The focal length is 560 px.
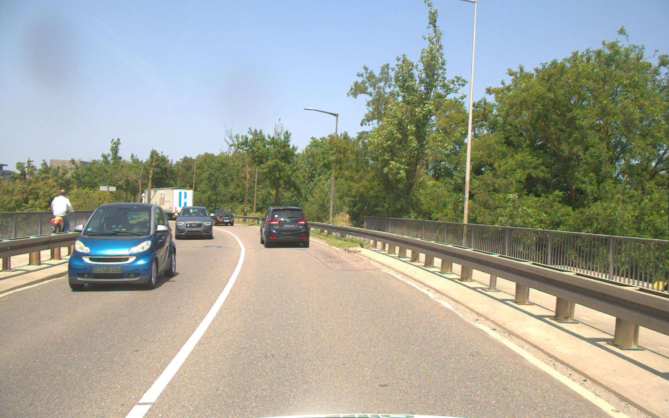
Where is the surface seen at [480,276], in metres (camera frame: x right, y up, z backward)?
(2.93, -1.42, -11.75)

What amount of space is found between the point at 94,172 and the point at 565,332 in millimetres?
75305

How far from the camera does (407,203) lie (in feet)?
94.3

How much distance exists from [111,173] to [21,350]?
61.7 m

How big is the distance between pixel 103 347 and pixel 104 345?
0.04 metres

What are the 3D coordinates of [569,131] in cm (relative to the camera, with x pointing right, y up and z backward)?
(916, 282, -2247)

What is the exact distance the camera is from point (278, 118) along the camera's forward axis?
48.3 meters

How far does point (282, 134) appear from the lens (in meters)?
47.5

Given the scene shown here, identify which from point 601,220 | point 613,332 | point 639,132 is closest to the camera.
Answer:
point 613,332

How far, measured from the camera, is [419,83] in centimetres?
2790

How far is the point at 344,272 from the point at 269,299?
4053 millimetres

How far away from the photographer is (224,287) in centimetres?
1058

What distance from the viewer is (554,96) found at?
20.0 m

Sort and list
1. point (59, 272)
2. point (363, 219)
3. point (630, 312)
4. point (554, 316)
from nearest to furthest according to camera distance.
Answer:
point (630, 312) < point (554, 316) < point (59, 272) < point (363, 219)

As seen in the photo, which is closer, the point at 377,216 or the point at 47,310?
the point at 47,310

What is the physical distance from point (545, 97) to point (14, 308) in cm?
1803

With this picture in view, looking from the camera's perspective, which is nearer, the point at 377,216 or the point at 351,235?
the point at 351,235

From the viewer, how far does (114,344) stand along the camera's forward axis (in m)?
6.19

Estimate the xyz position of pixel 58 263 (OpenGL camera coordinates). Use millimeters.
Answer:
(-6742, -1333, -13466)

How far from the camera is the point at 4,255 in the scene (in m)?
10.6

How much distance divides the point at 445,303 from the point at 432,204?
2580 centimetres

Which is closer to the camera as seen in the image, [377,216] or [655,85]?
[655,85]

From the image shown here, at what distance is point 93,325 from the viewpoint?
7097mm
